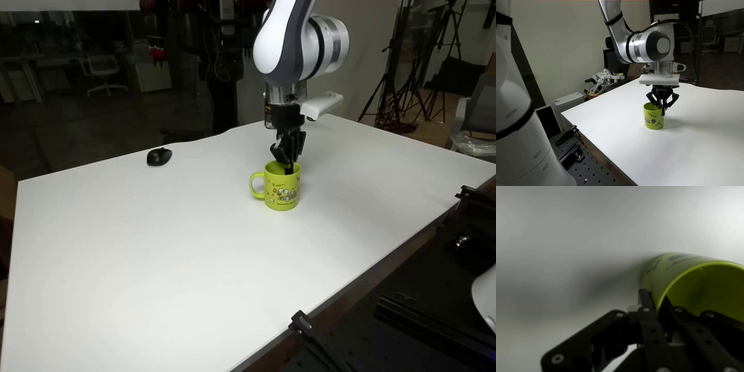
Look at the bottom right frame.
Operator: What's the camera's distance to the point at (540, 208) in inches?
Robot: 8.2 in.
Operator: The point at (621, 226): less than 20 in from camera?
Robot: Yes.
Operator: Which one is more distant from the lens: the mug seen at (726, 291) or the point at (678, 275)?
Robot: The mug seen at (726, 291).
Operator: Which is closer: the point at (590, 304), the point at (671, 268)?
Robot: The point at (671, 268).
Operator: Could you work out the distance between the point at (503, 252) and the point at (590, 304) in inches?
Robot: 4.6 in.
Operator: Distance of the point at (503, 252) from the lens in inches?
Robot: 8.6 in.
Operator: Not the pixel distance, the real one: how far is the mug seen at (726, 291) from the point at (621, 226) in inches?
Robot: 5.0 in.
